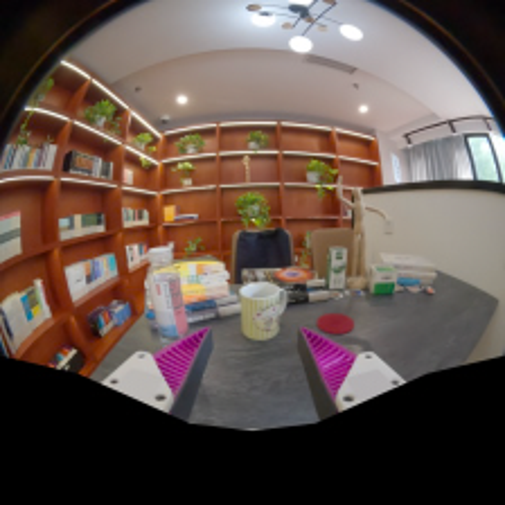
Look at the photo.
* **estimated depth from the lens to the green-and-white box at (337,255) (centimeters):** 50
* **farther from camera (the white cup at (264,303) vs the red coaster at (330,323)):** red coaster
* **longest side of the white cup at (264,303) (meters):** 0.12
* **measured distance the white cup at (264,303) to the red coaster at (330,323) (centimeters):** 19
